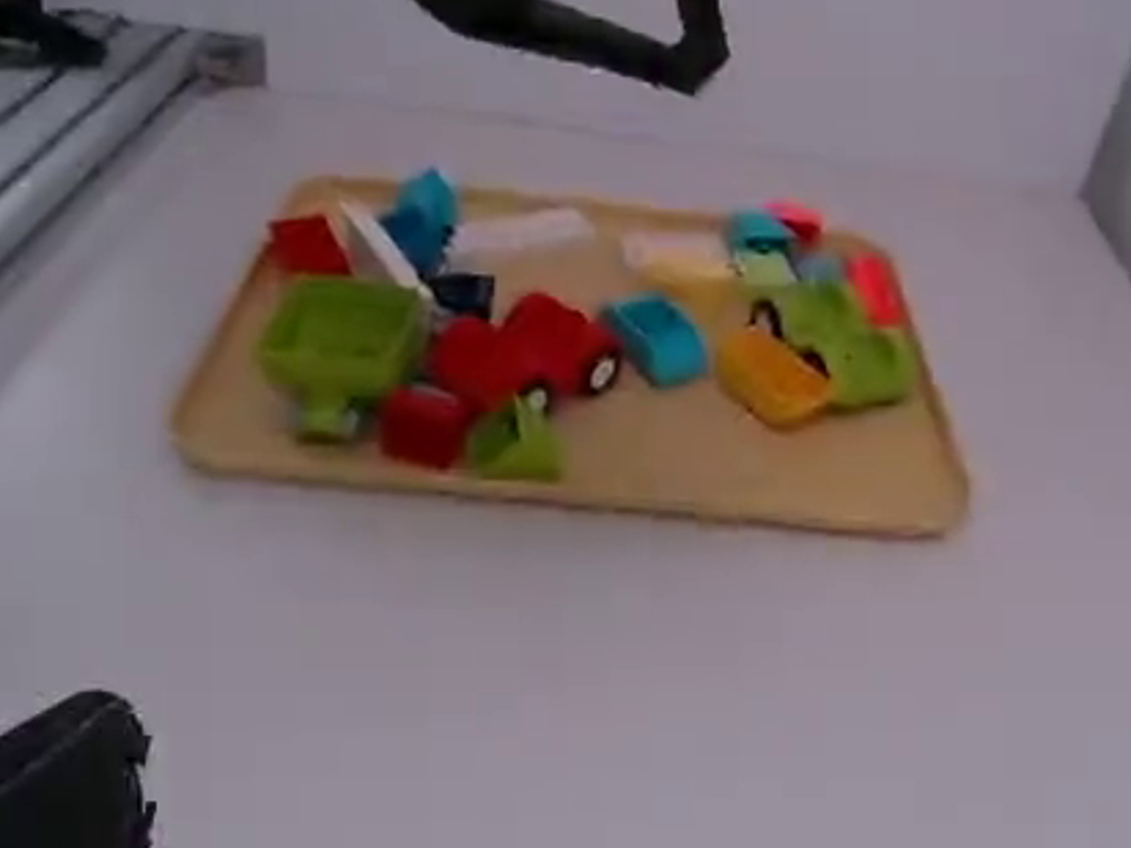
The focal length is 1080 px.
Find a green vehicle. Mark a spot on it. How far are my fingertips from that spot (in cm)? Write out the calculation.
Where the fingertips would meet: at (661, 748), depth: about 9.5 cm
Green vehicle: at (341, 341), depth: about 52.0 cm
Ahead = object depth - fingertip depth = 52.0 - 9.5 = 42.5 cm
Right of the fingertips: about -15.2 cm
Down from the fingertips: about -4.0 cm
Total distance = sqrt(ahead^2 + right^2 + down^2) = sqrt(42.5^2 + (-15.2)^2 + (-4.0)^2) = 45.3 cm
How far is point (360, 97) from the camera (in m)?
0.81
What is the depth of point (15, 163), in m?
0.60
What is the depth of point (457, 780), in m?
0.38
